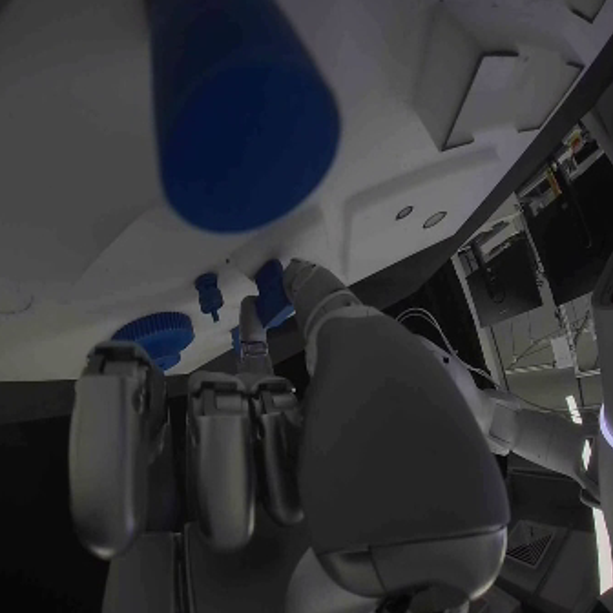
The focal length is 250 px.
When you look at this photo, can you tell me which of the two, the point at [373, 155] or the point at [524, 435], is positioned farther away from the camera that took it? point at [524, 435]
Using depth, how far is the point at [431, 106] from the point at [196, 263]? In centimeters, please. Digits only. 12.0
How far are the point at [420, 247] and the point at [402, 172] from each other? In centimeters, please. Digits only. 15.8
